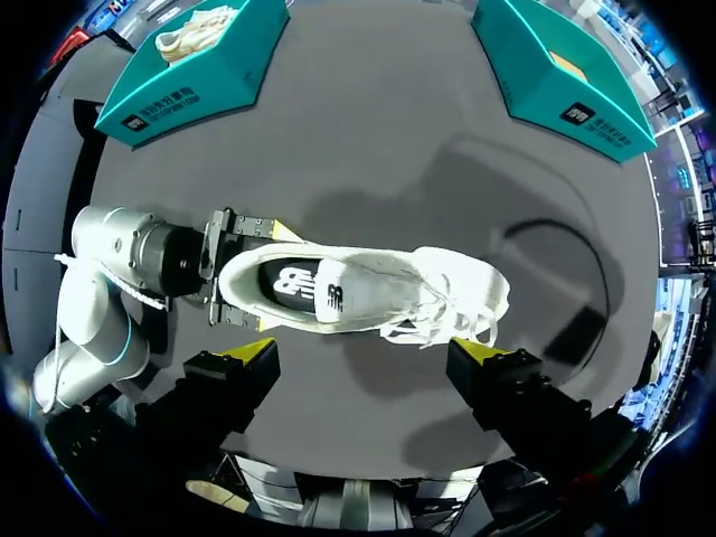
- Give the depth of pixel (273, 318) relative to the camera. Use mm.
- 194 millimetres
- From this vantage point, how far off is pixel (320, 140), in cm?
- 28.6 centimetres
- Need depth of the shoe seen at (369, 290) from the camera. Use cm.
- 18.9 centimetres
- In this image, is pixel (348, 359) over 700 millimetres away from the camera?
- nope
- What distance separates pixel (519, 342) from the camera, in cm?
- 26.8 centimetres
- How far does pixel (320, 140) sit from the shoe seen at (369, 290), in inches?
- 8.5 inches
